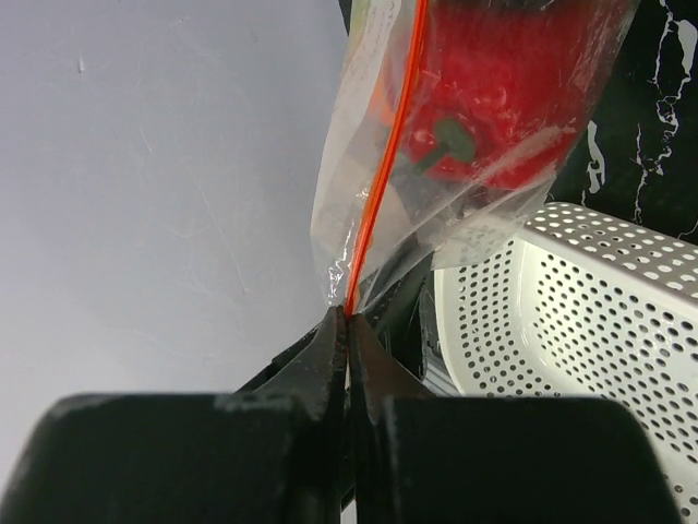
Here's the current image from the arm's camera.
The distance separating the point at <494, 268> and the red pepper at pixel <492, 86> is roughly 9.9 inches.
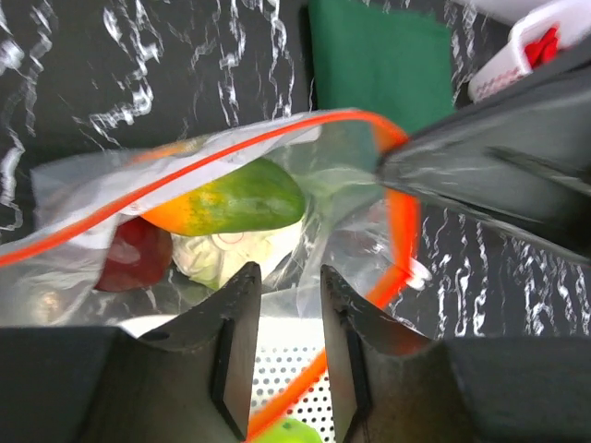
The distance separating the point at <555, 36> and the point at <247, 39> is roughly 19.6 inches.
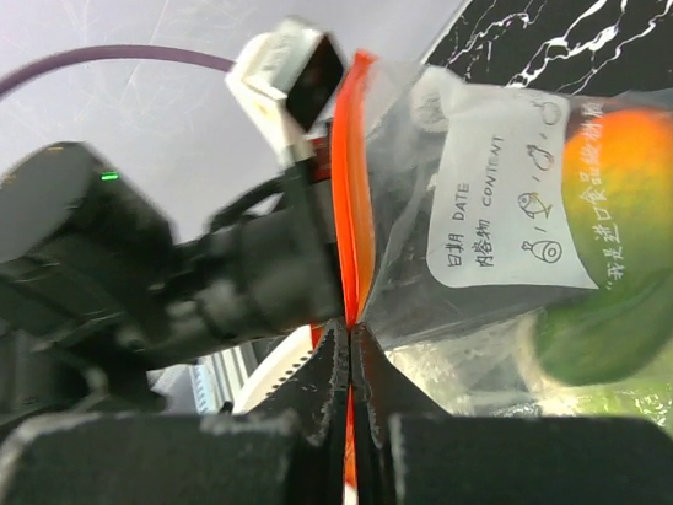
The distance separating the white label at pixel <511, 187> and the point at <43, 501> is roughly 7.3 inches.
